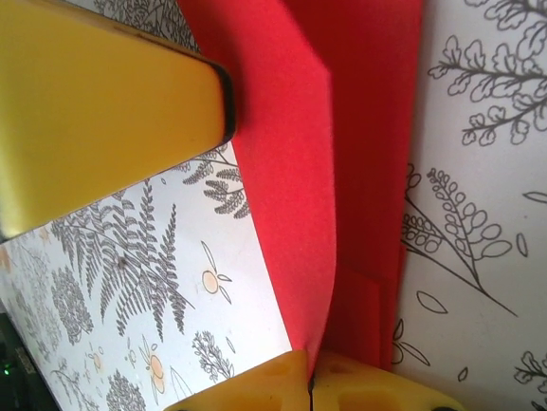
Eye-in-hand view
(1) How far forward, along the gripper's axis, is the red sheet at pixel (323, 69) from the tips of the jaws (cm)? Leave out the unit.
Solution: 0.5
